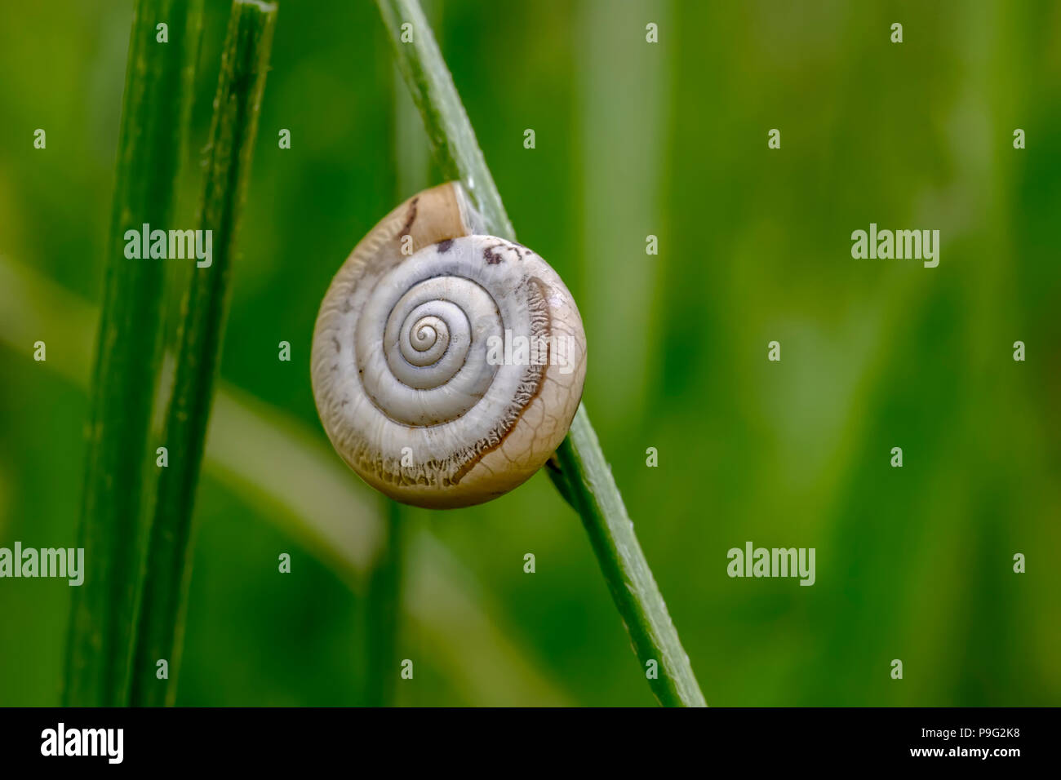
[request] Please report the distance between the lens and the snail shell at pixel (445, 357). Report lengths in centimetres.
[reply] About 5.8 cm
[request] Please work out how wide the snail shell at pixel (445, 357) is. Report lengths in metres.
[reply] About 0.013 m
